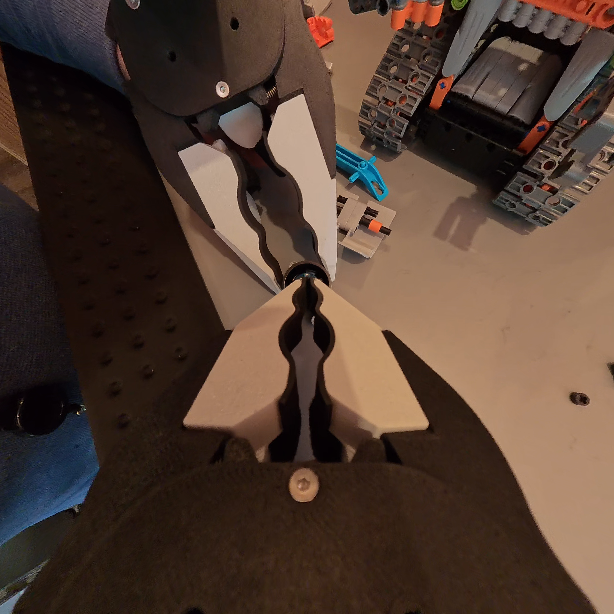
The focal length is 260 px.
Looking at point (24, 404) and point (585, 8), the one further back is point (24, 404).
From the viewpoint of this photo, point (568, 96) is 13.7 centimetres away.
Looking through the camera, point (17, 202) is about 20.6 centimetres away.
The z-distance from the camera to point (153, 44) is 11.0 centimetres.
